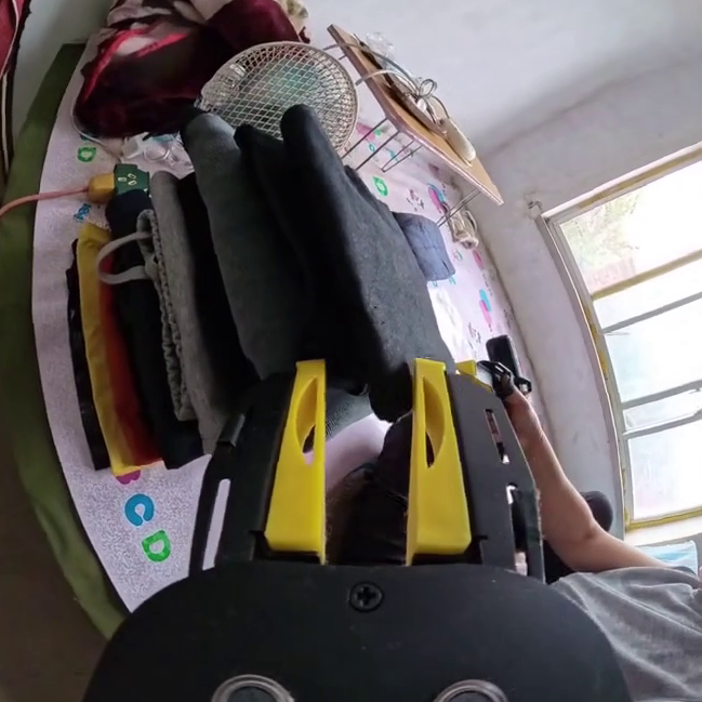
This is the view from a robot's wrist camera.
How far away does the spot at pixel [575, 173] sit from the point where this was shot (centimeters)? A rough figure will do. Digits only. 184
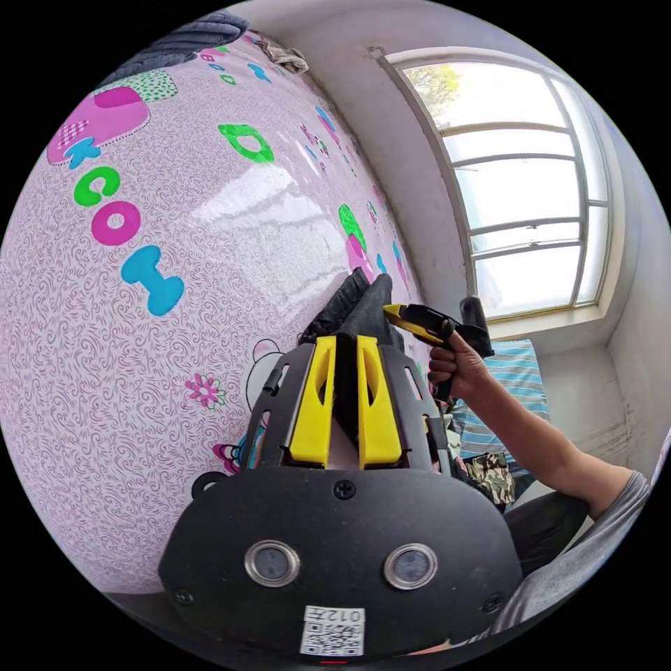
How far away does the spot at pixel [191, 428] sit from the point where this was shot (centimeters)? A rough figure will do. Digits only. 10
